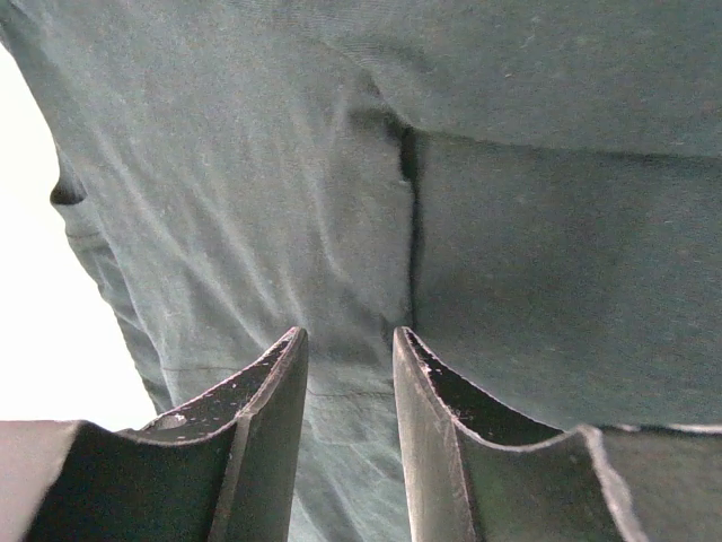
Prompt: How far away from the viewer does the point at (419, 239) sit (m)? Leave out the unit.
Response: 0.131

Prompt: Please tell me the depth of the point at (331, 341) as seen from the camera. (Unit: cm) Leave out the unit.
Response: 16.5

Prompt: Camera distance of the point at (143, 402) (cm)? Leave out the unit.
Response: 36.3

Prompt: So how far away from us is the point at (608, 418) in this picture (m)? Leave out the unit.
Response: 0.116

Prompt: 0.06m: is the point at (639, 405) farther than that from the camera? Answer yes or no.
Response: yes

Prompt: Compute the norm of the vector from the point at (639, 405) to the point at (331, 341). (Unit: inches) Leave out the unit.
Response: 3.9

